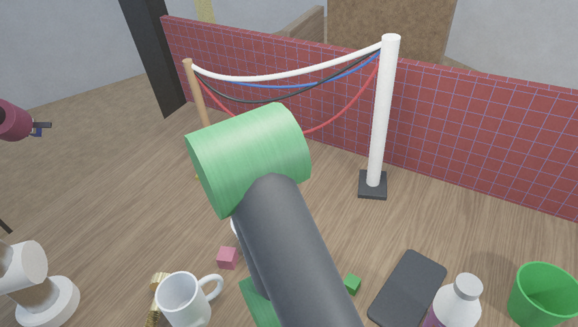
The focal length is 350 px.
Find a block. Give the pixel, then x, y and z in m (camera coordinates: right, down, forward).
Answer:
(227,257), at (-0.112, 0.171, 0.636)

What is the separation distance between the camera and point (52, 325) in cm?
58.2

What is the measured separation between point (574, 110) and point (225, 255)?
0.625 metres

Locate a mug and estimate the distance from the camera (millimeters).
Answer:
[181, 293], 593 millimeters

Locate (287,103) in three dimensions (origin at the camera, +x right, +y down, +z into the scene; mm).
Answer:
(-4, -150, 872)

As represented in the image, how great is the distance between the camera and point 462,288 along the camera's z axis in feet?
1.363

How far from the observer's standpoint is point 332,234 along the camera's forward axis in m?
0.692

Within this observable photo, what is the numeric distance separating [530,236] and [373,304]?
336 mm

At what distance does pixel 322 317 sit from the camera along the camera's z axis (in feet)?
0.861

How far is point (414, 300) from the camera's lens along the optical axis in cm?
57.6

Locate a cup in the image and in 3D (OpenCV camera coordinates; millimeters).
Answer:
(544, 293), at (401, 205, 551)

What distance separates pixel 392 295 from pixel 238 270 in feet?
0.896

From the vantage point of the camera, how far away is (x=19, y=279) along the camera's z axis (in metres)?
0.509

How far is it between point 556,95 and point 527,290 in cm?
31.4

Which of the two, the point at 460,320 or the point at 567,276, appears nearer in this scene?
the point at 460,320

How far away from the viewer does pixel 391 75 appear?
57.3cm

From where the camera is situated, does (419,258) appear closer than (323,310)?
No

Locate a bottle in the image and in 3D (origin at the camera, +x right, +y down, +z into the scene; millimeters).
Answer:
(456,304), at (205, 172, 430)

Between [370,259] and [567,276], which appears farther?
[370,259]

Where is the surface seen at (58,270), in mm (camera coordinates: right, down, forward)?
(-445, 206, 679)

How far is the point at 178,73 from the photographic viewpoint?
1029 millimetres
